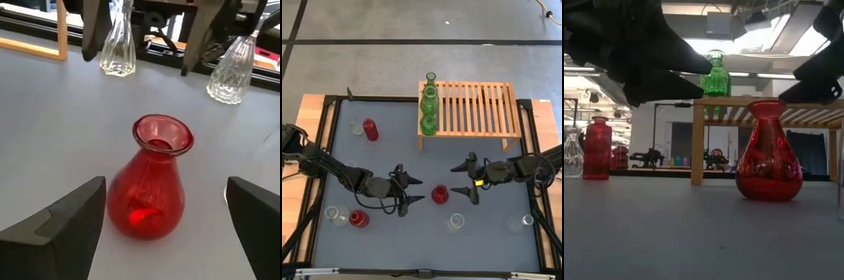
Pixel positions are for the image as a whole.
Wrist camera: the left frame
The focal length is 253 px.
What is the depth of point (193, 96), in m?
0.438
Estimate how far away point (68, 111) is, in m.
0.347
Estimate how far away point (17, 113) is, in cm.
32.4
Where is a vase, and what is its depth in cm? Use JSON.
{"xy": [148, 187], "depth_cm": 17.6}
